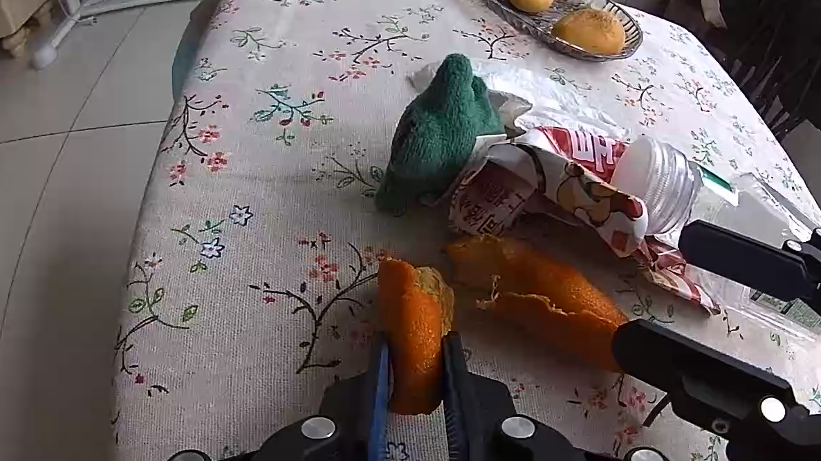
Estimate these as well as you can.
object length the green knitted glove (inches): 2.3
the green knitted glove_width (inches): 1.1
distance camera to the green knitted glove (inches): 5.5
lens-to-red-and-white printed wrapper near [556, 164] distance (inches): 5.2
Euclidean the green knitted glove near [440, 124]–the floral cloth near [260, 242] (inches): 3.1
